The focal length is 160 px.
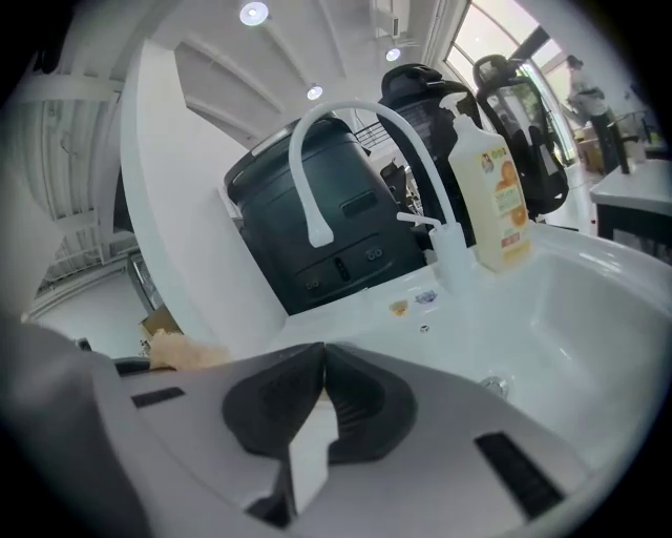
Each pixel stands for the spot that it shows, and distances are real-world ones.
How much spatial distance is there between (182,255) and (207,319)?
0.515 ft

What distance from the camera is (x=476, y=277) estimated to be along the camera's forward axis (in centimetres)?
22.7

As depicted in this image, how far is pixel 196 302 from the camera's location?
283mm

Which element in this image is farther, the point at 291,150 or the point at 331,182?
the point at 331,182

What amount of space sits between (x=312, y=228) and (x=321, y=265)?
13.43 inches

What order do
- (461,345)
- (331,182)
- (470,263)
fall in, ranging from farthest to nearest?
1. (331,182)
2. (470,263)
3. (461,345)

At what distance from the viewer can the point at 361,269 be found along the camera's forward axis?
0.509 metres

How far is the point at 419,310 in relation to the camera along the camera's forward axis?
0.264 metres

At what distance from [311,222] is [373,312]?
0.770 ft

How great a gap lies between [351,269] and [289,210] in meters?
0.278

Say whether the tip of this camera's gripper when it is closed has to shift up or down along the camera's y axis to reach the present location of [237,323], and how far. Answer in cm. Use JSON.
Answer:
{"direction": "down", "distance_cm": 8.2}

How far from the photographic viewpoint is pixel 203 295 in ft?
0.992

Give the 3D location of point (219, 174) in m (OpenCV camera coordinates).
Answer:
(-0.403, -0.348, 0.468)

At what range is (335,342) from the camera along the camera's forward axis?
0.318 m

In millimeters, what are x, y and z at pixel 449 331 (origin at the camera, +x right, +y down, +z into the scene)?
(217, 112, 235)

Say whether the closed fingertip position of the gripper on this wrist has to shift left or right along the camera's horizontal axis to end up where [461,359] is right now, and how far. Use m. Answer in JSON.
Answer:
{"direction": "right", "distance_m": 0.225}

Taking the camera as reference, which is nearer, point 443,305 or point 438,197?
point 438,197

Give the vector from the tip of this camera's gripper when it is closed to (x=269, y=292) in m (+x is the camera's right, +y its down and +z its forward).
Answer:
(-0.188, 0.023, 0.388)

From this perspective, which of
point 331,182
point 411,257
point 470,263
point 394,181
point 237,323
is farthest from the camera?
point 394,181

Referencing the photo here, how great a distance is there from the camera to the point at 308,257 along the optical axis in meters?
0.524

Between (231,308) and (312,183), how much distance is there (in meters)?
0.426

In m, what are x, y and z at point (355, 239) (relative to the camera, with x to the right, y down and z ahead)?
(0.082, -0.094, 0.488)

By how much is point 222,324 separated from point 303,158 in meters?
0.525

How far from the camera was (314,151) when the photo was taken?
43.5cm

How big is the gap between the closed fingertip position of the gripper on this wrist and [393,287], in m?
0.280

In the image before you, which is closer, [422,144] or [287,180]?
[422,144]

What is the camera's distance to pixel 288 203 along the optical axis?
0.483 metres
